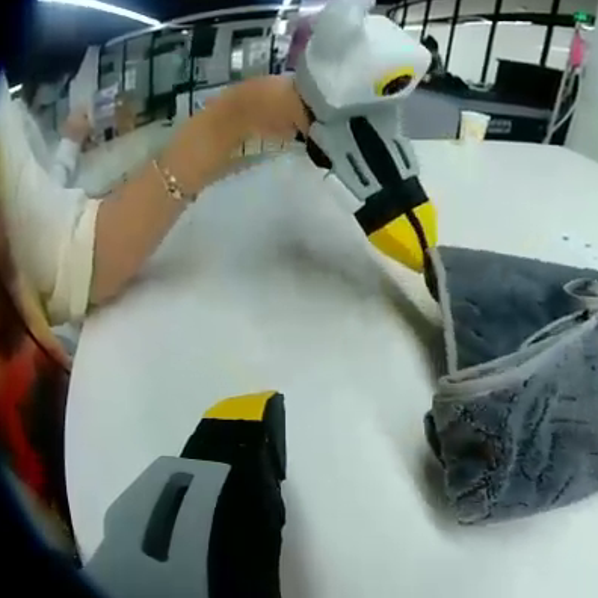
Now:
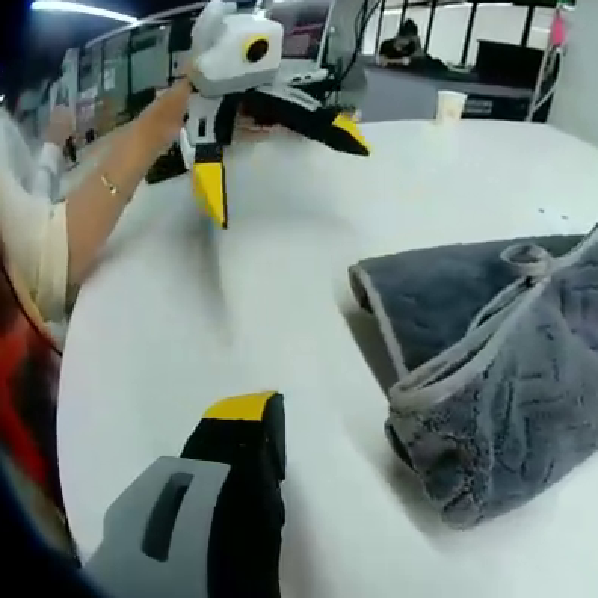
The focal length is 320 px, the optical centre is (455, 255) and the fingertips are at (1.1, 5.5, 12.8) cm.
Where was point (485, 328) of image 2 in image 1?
[535, 347]
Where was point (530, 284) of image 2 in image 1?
[587, 317]
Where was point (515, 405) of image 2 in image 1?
[547, 419]
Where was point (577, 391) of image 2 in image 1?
out of view
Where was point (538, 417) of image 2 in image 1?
[565, 435]
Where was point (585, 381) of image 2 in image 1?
out of view
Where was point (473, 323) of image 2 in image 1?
[525, 343]
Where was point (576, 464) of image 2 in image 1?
[592, 490]
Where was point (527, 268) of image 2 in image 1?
[587, 301]
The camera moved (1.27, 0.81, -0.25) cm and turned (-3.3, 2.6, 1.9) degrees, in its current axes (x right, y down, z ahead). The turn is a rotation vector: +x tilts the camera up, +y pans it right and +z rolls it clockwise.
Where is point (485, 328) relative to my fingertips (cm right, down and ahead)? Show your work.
In image 1: (535, 347)
Lens distortion: too large to triangulate
Depth ≈ 16.4 cm
Right of the camera = (x − centre x) × depth ÷ focal length = (485 − 455) × 16.4 ÷ 320 = 1.5 cm
Down from the camera = (y − centre y) × depth ÷ focal length = (328 − 255) × 16.4 ÷ 320 = 3.7 cm
Offset = (right, down, depth) − fingertips = (1.5, 3.7, 16.4) − (1.1, 5.5, 12.8) = (0.4, -1.8, 3.6) cm
Between the fingers? no
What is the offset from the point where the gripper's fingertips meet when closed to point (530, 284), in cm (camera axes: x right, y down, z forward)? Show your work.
In image 1: (587, 317)
Lens distortion: too large to triangulate
Depth ≈ 19.4 cm
Right of the camera ≈ 4.7 cm
Down from the camera ≈ 1.8 cm
Offset = (right, down, depth) − fingertips = (4.7, 1.8, 19.4) − (1.1, 5.5, 12.8) = (3.6, -3.7, 6.6) cm
Between the fingers? no
